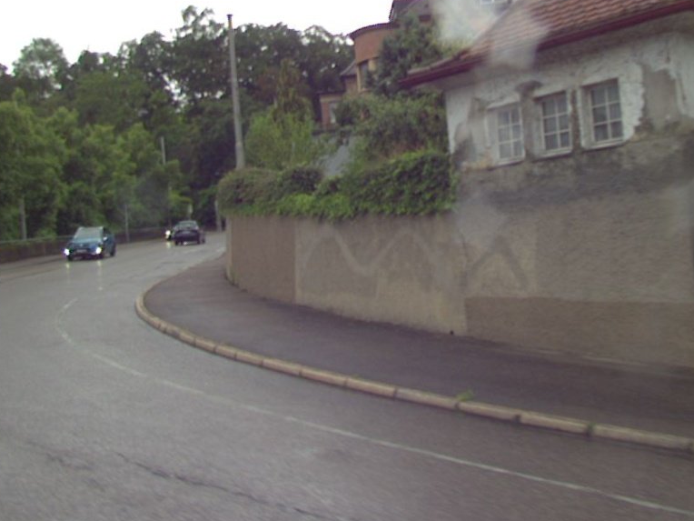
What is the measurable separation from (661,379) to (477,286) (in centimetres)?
334

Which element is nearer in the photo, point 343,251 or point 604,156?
point 604,156

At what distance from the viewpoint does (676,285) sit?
35.8 ft

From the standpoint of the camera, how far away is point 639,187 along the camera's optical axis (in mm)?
11134

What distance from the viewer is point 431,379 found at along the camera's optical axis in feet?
34.1

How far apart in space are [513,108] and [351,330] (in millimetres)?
4262

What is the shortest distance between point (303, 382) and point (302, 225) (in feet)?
21.3

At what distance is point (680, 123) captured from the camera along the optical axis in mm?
10788

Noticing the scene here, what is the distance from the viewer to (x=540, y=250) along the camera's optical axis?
482 inches

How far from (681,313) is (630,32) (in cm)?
331

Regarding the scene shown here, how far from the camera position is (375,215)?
1499 centimetres

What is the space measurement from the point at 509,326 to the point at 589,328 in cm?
126

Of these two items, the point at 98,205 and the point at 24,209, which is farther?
the point at 98,205

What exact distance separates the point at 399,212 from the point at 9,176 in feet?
112

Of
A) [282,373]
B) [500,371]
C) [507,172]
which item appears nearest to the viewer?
[500,371]

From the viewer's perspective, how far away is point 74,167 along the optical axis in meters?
60.9

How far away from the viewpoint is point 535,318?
40.5 ft

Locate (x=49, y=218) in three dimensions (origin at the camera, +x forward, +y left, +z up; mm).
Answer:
(53840, 17927, 2441)

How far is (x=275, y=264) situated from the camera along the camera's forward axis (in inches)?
725

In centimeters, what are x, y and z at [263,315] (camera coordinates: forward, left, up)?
(1666, 154, -100)

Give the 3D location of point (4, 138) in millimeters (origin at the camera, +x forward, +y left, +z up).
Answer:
(42917, 16539, 5702)

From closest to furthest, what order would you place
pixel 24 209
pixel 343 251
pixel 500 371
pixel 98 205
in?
pixel 500 371, pixel 343 251, pixel 24 209, pixel 98 205

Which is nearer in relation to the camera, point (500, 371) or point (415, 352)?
point (500, 371)
